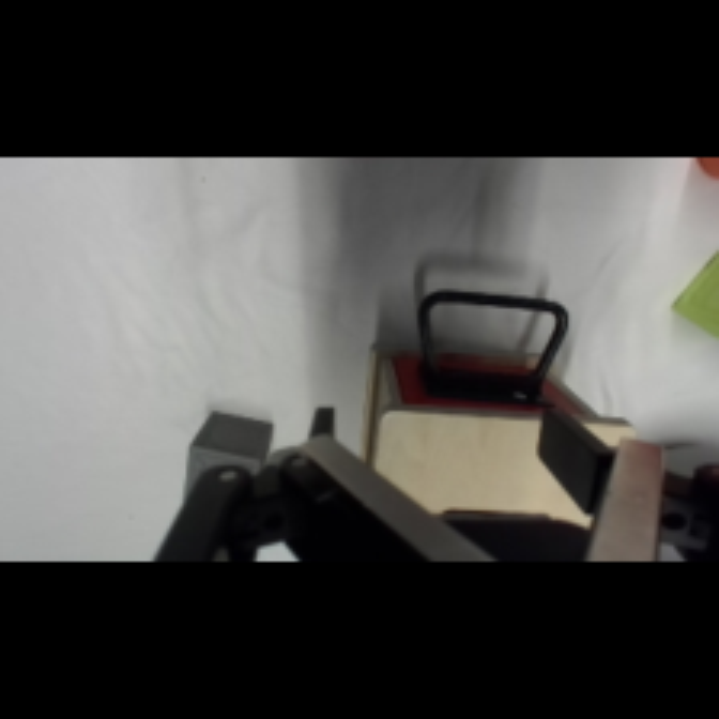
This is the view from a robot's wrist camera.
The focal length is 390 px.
the point at (338, 470) or the point at (129, 268) in front: the point at (338, 470)
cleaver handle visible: no
grey cube visible: yes
camera depth of the handle: 12.6 in
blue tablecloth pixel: blue tablecloth not found
